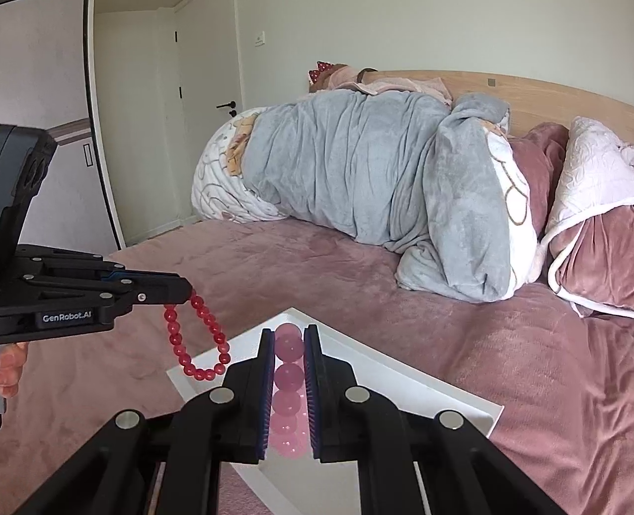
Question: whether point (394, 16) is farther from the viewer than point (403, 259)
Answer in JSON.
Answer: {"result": true}

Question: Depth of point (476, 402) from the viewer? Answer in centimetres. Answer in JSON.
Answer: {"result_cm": 22}

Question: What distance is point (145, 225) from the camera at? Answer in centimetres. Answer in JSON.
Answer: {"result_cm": 235}

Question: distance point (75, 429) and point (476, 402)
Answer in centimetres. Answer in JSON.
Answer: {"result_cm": 50}

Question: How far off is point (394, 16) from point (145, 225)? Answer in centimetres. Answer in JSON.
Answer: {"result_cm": 242}

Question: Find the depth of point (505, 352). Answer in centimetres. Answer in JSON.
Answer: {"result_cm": 37}

